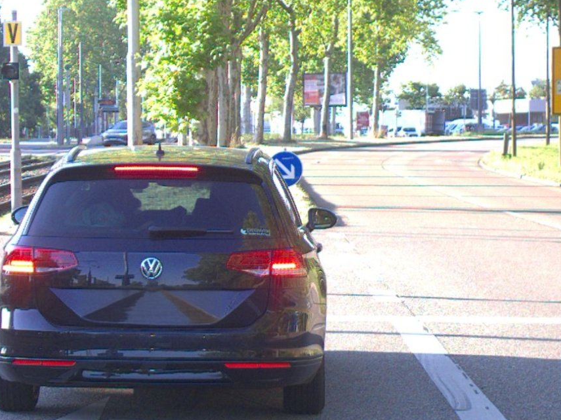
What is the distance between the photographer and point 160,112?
49.3 metres

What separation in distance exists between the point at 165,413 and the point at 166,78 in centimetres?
3584

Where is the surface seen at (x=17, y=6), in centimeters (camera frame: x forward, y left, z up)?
(3424, 401, 309)

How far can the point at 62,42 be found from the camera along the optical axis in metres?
34.5

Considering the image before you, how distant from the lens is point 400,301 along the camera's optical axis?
20300mm

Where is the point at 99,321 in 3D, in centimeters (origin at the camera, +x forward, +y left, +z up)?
(1130, 91, -56)

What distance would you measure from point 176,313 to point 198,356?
29 centimetres

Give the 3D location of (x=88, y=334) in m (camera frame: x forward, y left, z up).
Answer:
(11.29, 0.97, -0.62)

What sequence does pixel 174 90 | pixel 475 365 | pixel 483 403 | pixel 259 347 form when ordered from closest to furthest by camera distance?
pixel 259 347, pixel 483 403, pixel 475 365, pixel 174 90

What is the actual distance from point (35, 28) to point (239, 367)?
23802 mm

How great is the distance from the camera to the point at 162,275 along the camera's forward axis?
11.2 meters

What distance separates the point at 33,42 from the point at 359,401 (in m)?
22.1

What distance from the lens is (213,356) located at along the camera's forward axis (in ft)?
36.8

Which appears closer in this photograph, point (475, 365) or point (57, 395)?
point (57, 395)

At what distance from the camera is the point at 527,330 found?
17684mm

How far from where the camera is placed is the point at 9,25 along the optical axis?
34438 millimetres

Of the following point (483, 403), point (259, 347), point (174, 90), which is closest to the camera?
point (259, 347)

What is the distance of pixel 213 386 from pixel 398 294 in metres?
9.95

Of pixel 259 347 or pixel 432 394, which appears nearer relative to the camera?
pixel 259 347

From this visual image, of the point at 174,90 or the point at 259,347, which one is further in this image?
the point at 174,90

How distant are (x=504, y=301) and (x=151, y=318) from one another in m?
9.72

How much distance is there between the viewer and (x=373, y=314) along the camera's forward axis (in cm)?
1881

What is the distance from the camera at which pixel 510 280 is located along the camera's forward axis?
2353 cm
